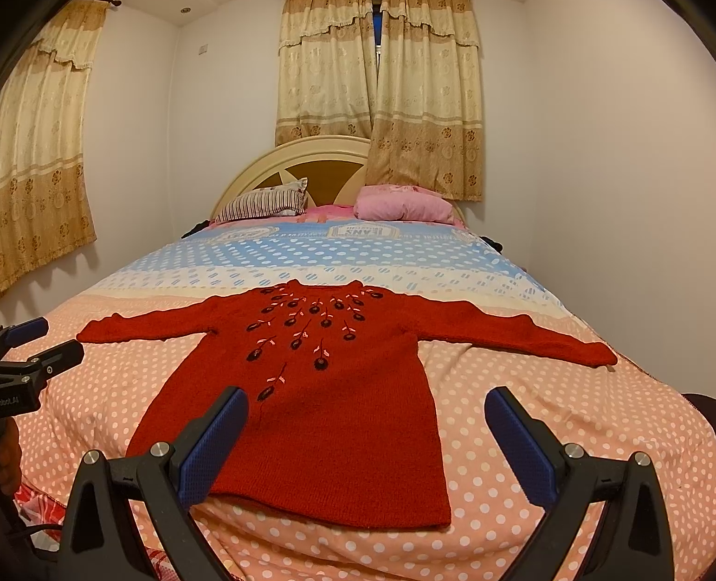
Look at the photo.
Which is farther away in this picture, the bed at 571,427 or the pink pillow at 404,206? The pink pillow
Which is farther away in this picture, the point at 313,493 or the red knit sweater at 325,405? The red knit sweater at 325,405
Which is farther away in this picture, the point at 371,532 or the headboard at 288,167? The headboard at 288,167
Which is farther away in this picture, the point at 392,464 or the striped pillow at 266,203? The striped pillow at 266,203
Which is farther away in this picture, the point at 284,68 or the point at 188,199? The point at 188,199
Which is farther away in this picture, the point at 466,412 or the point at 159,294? The point at 159,294
